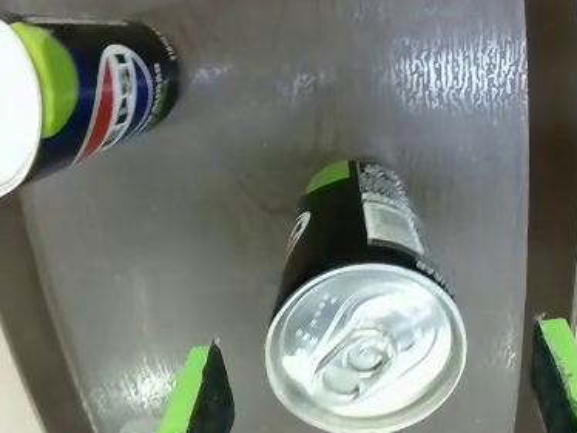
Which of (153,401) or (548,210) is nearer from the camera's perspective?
(548,210)

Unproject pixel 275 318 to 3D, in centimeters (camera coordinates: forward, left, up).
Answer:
(13.7, 0.4, -2.5)

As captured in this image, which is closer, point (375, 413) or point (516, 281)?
point (375, 413)

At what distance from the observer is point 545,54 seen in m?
0.213

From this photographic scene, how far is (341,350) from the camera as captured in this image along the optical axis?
0.140 meters

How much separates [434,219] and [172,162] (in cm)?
12.3

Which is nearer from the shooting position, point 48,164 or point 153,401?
point 48,164

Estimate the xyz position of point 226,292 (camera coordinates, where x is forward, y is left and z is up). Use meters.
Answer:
(0.272, 0.031, -0.037)

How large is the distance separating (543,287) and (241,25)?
18.7 cm

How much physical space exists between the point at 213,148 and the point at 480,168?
0.120 m

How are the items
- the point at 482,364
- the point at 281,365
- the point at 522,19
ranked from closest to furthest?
1. the point at 281,365
2. the point at 522,19
3. the point at 482,364

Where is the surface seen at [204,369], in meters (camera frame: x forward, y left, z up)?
(0.122, 0.019, -0.034)

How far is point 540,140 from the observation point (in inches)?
8.98

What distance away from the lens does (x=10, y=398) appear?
32.1cm

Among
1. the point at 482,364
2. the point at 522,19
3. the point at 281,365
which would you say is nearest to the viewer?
the point at 281,365

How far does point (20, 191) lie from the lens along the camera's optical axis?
26.5 cm

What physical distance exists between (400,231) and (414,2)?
4.51 inches

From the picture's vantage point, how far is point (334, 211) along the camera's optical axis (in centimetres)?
17.7

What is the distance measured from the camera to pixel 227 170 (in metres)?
0.250

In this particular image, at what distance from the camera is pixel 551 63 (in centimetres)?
21.2

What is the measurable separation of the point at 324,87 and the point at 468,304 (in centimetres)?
12.6

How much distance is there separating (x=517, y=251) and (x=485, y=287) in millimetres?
24

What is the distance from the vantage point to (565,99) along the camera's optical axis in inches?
8.26
